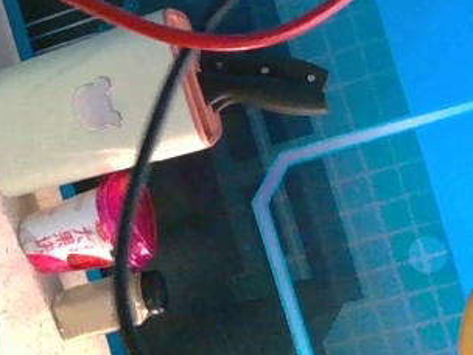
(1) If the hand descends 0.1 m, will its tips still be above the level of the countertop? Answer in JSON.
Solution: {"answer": true}
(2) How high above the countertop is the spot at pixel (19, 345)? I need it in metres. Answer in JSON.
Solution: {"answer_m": 0.000}
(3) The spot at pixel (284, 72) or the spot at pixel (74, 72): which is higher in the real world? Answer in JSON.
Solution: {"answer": "spot at pixel (284, 72)"}
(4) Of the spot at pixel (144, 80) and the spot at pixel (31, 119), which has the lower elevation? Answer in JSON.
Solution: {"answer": "spot at pixel (31, 119)"}
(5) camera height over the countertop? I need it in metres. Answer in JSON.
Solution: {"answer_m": 0.294}
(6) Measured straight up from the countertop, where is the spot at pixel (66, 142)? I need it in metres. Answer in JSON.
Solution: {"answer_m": 0.081}
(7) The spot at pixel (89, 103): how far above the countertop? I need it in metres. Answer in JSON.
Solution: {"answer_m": 0.113}
